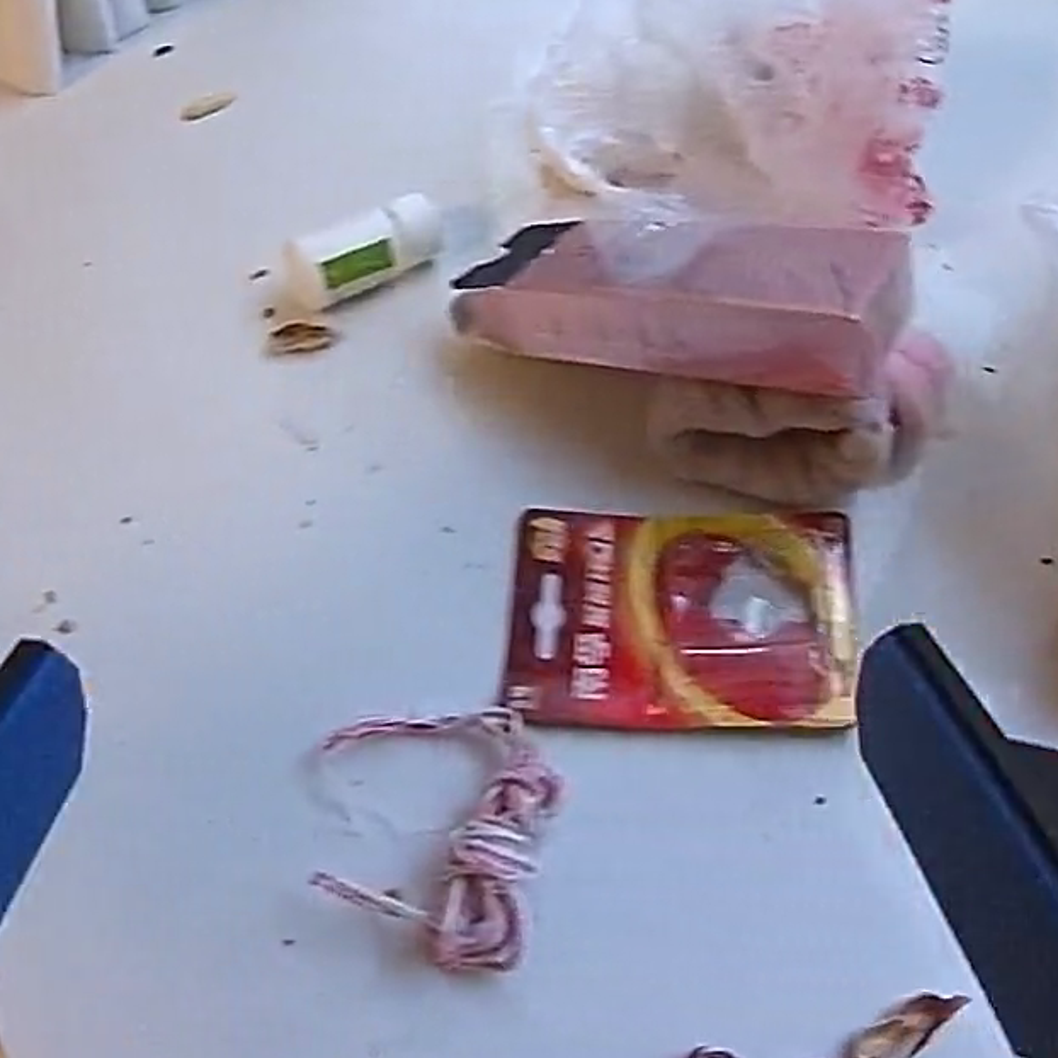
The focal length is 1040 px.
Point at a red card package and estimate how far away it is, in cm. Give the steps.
Location: (691, 623)
Opposite edges: (507, 622), (856, 622)
Size in the image = 856 - 507 = 349 px
True size ~ 11.7 cm
Depth = focal length * true size / size in the image = 1040 * 11.7 / 349 = 34.9 cm
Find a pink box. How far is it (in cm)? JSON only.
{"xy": [691, 308], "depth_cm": 32.8}
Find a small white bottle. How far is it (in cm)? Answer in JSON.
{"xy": [368, 257], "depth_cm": 42.6}
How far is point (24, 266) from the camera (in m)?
0.48
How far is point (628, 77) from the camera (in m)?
0.46
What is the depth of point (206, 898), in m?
0.28
